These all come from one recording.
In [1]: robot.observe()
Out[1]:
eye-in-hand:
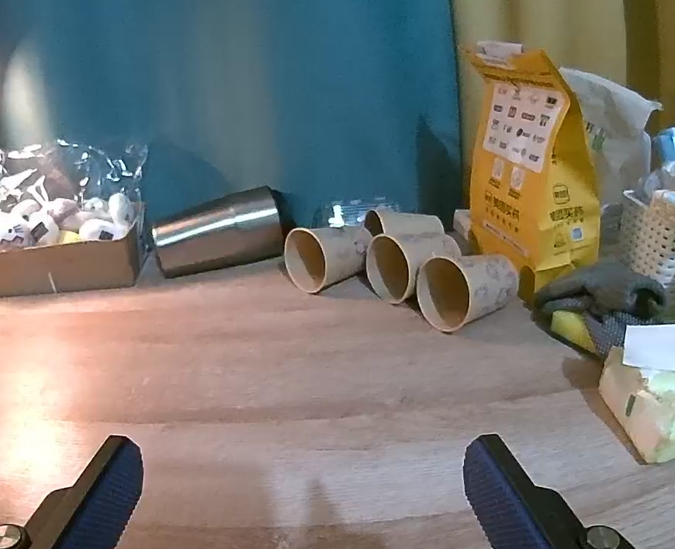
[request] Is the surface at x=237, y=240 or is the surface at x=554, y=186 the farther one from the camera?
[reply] the surface at x=237, y=240
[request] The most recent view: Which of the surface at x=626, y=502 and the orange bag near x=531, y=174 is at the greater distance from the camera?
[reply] the orange bag near x=531, y=174
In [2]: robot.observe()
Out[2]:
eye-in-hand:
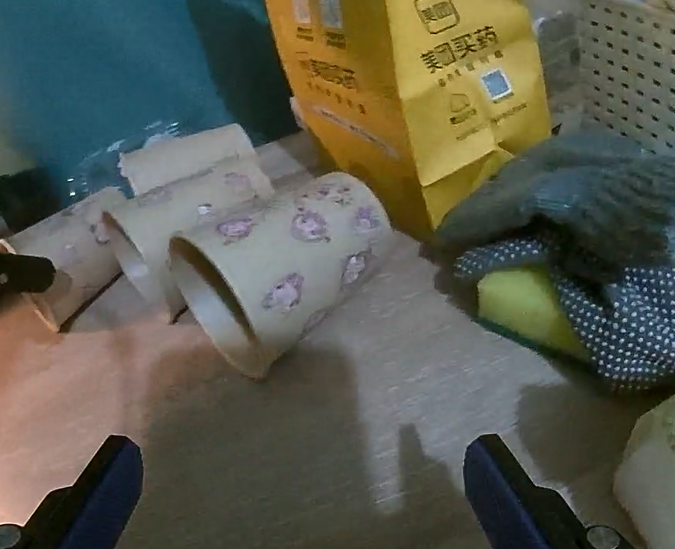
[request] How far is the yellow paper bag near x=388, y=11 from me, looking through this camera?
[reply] approximately 17.1 centimetres
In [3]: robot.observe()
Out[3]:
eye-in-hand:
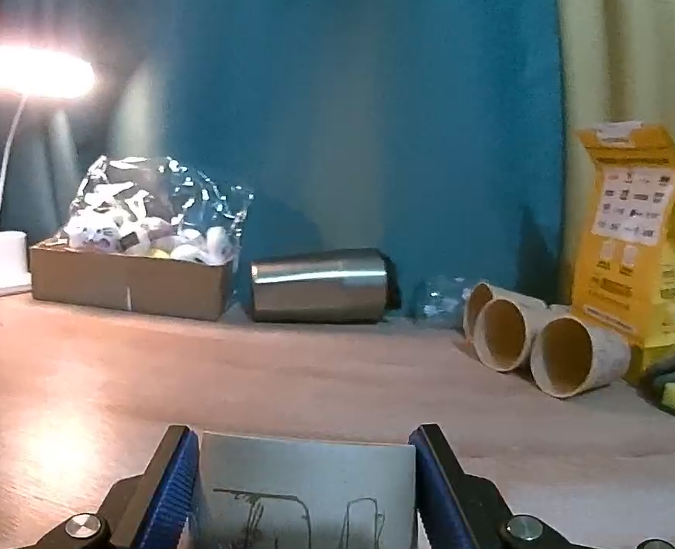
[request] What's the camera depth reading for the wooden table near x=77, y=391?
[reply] approximately 30.6 centimetres
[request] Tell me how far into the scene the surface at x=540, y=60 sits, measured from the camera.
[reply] approximately 56.5 centimetres
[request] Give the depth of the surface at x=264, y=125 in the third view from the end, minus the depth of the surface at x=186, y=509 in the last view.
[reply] 49.6 centimetres
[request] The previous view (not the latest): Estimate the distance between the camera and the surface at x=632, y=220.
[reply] approximately 12.6 centimetres
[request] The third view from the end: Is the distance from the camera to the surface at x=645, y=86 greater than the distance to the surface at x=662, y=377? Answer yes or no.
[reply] yes
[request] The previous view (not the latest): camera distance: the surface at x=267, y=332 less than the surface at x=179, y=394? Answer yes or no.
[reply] yes
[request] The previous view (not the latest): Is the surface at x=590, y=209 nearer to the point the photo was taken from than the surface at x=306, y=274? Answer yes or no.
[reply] yes
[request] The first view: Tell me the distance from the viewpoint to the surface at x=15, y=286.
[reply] approximately 50.9 centimetres
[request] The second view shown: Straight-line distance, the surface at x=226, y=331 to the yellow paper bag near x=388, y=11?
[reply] approximately 16.2 centimetres
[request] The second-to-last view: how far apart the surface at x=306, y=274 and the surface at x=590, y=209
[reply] approximately 10.6 centimetres
